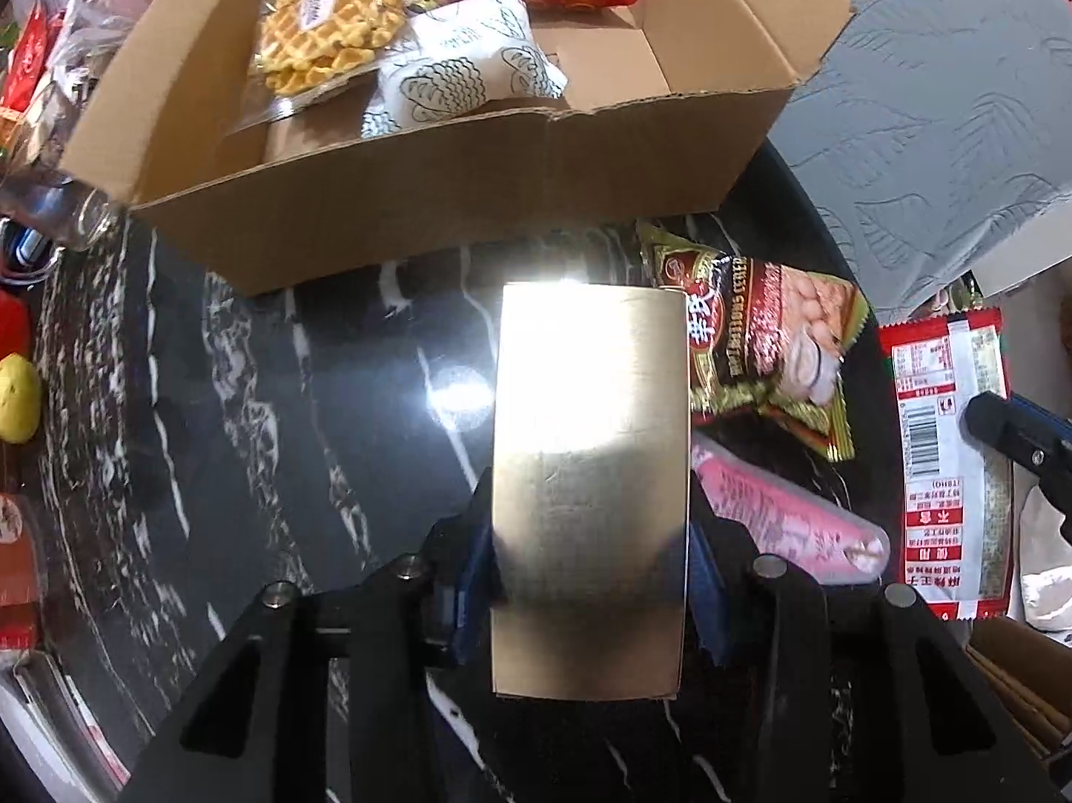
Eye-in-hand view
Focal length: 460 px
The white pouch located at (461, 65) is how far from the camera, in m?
Approximately 0.164 meters.

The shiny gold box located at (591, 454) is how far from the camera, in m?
Approximately 0.096 meters.

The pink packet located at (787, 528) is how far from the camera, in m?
Approximately 0.167 meters.

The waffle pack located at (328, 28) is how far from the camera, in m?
Approximately 0.141 meters.

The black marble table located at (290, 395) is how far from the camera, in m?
Approximately 0.166 meters.

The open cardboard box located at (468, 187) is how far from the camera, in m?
Approximately 0.141 meters.

